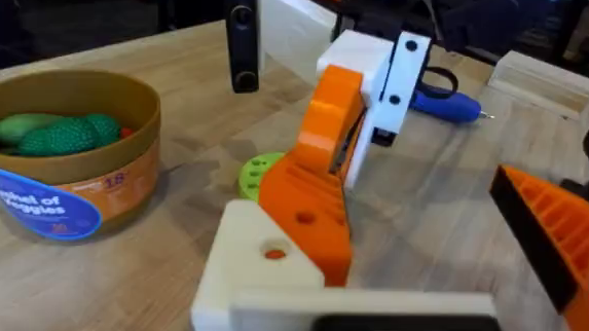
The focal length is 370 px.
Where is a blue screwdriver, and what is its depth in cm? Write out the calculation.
Pixel: (458, 109)
Endpoints: (449, 120), (458, 93)
Size in pixels = sqrt((458 - 449)**2 + (120 - 93)**2) = 28 px
True size ~ 4.5 cm
Depth = focal length * true size / size in pixels = 370 * 4.5 / 28 = 59.5 cm
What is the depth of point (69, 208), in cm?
28.7
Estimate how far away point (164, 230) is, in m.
0.348
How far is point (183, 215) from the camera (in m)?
0.366
